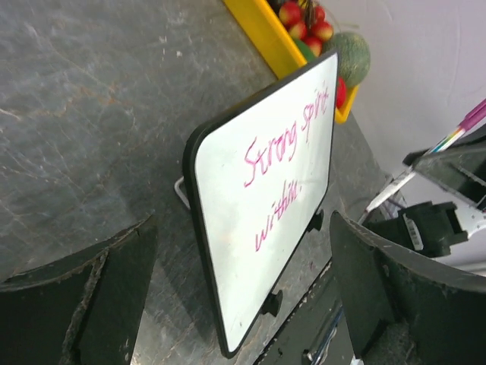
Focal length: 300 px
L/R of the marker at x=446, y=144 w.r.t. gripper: Right
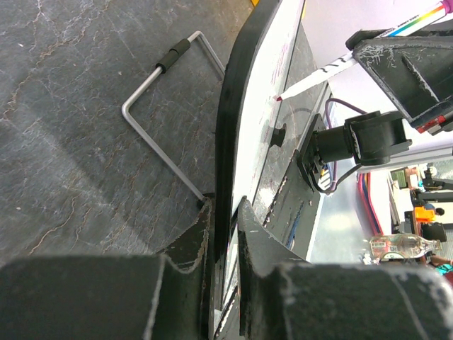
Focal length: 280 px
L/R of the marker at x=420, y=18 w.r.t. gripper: Right
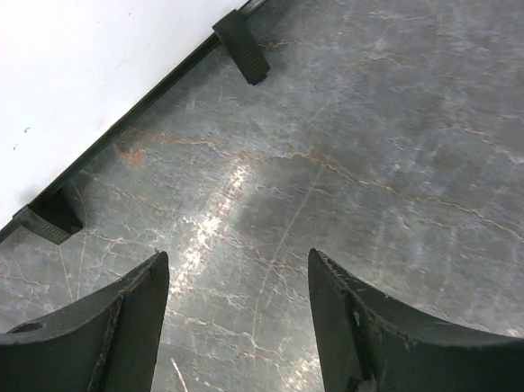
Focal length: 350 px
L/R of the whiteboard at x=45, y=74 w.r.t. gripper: Left
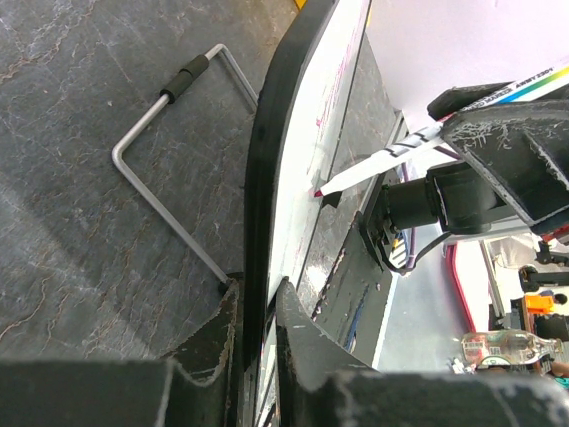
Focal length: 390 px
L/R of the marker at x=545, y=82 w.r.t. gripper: Right
